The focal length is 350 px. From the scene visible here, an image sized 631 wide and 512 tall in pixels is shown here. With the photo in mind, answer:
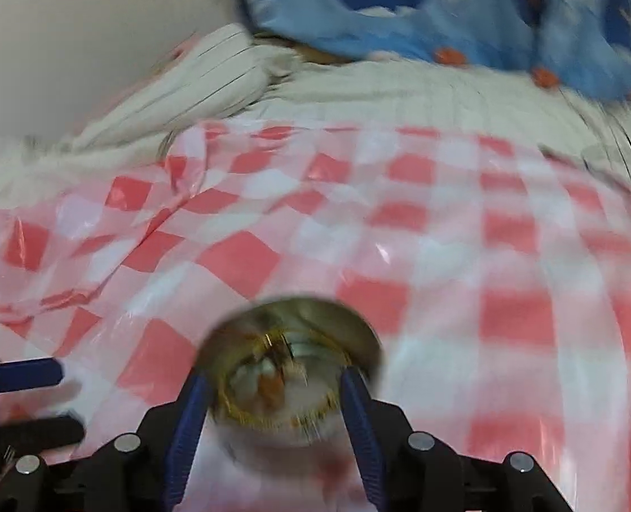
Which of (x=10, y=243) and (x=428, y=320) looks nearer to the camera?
(x=428, y=320)

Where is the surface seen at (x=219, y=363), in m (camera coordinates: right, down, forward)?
(-0.053, 0.059, 0.180)

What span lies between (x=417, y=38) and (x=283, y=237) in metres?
0.81

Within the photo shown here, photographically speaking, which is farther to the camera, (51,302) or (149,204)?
(149,204)

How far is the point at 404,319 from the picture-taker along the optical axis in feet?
0.77

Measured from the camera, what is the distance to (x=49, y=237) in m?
0.34

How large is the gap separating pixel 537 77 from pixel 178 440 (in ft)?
3.01

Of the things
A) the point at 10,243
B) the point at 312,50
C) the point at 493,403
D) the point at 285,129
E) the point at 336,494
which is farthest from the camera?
the point at 312,50

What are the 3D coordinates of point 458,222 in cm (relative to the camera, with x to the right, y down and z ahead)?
(13.4, -3.4, 30.6)

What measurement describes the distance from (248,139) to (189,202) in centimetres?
17.1

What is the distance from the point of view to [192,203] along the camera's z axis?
1.274ft

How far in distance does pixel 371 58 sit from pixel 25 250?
0.86 meters

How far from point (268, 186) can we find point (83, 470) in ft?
1.25

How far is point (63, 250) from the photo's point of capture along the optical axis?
333mm

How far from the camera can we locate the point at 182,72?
63.1cm

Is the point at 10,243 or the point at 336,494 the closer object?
the point at 336,494

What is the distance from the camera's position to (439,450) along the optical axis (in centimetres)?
7.1

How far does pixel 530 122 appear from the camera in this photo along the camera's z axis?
50.4cm

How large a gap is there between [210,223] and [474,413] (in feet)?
0.97

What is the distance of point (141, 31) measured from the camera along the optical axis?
805 mm

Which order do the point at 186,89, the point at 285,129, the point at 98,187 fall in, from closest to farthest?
the point at 98,187 < the point at 285,129 < the point at 186,89

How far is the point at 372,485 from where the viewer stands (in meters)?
0.07

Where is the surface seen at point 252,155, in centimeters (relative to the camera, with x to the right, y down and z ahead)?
(-8.7, -14.4, 47.6)
